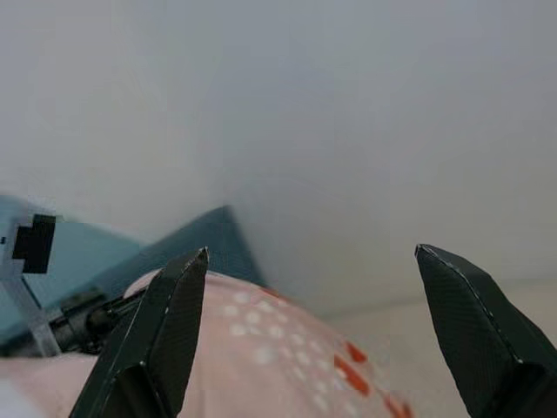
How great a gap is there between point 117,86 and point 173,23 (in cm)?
20.8

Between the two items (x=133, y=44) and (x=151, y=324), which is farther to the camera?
(x=133, y=44)

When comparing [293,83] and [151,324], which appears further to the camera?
[293,83]

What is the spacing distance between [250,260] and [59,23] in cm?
73.1

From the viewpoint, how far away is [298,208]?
0.924m

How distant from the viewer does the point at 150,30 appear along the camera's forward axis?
0.874 metres

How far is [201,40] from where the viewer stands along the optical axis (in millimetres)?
854

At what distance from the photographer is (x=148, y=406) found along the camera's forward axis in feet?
0.240

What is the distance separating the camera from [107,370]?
66mm

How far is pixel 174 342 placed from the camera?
0.261 feet

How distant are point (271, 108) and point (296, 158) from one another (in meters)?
0.138

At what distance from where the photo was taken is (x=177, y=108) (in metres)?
0.921

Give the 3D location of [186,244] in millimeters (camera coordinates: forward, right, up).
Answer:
(871, -227, -101)

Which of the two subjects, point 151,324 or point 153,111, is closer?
point 151,324

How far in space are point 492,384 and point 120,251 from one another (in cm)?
87.3

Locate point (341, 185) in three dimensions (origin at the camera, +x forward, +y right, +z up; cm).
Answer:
(87.9, 15.6, 4.6)

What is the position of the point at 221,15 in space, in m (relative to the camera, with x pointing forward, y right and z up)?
(0.834, -0.135, 0.445)

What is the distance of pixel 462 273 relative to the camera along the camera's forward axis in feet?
0.288

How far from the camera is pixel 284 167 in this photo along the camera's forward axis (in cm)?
90.6

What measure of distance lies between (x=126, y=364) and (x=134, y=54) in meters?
0.990

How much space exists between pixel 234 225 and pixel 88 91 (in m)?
0.487
